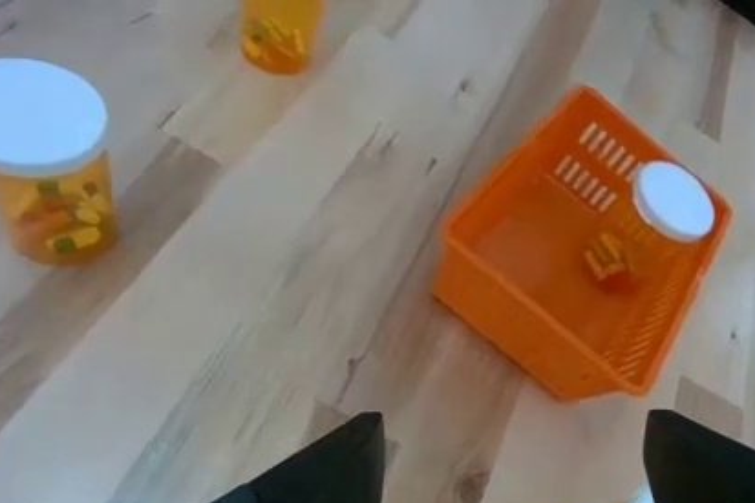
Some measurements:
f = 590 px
1. To set a cup down right next to the white cap located at (21, 108), which side of the image should it go on, left or right?
left
2. If the hand sits mid-frame, which side of it, left or right, has more room to spare because of the orange basket located at (545, 326)?
left
